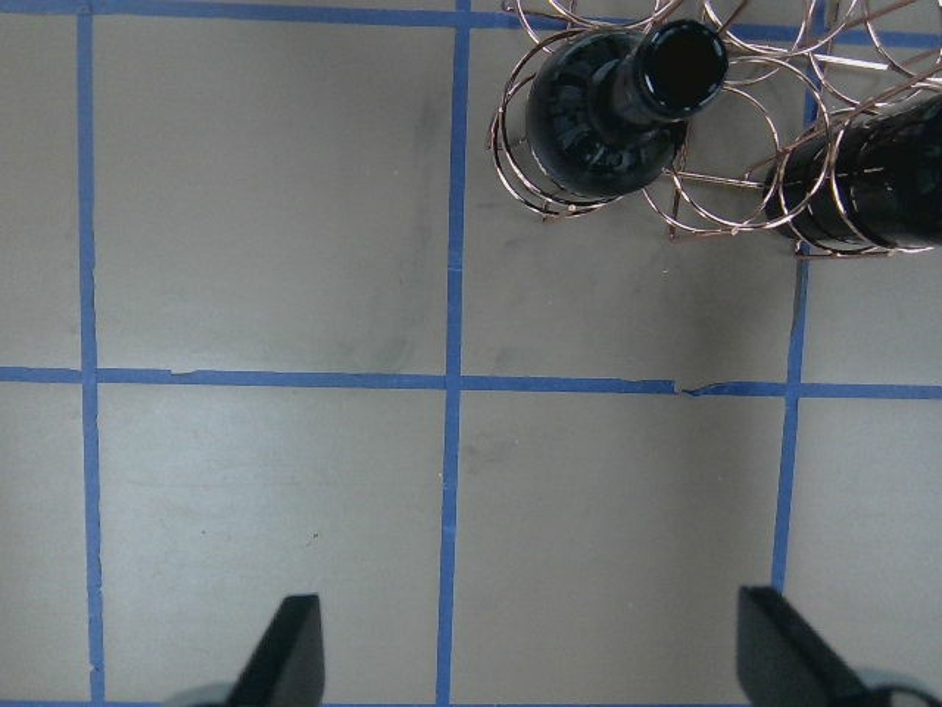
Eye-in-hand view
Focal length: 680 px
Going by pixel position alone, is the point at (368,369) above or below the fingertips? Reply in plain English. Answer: The point at (368,369) appears above the fingertips in the image.
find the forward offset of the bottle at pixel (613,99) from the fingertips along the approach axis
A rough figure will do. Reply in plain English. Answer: Around 10 centimetres forward.
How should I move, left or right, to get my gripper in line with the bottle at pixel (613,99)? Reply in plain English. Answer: Hmm, right.
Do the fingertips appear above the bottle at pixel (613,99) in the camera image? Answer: No.
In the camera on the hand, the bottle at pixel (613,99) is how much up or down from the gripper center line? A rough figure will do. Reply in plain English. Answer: Roughly 14 centimetres up.
